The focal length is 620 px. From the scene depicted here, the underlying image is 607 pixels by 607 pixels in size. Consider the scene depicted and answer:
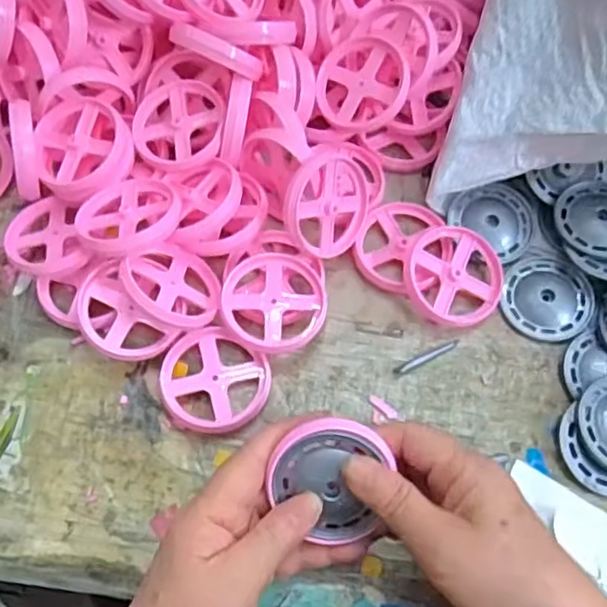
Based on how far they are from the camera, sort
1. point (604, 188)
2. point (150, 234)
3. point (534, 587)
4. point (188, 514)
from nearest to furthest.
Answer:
point (534, 587), point (188, 514), point (150, 234), point (604, 188)

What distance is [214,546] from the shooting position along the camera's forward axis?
0.288 metres

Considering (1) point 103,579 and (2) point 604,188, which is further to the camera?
(2) point 604,188

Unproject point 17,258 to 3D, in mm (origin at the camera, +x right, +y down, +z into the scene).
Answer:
(-184, -29, 397)

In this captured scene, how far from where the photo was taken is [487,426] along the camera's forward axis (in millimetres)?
372

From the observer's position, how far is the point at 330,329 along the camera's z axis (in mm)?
399

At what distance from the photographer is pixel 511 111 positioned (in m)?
0.419

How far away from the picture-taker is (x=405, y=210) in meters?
0.425

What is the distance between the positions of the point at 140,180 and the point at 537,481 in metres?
0.310

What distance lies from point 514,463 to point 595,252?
146 mm

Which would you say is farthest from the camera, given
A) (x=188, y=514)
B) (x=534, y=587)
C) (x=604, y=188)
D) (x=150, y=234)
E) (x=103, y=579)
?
(x=604, y=188)

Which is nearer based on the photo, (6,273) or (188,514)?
(188,514)

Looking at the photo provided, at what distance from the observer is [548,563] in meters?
0.262

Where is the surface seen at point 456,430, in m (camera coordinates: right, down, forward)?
(0.091, 0.075, 0.370)

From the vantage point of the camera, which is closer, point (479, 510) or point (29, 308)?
point (479, 510)

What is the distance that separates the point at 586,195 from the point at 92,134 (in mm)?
330

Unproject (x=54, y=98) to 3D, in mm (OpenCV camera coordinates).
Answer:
(-164, -135, 408)

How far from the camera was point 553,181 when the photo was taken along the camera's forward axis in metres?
0.424

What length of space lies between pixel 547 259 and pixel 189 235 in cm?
23.5

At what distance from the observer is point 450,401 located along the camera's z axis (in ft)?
1.243

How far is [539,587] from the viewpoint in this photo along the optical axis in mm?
250

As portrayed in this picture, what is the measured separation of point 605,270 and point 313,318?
186 millimetres

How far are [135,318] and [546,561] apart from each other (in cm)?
25.8
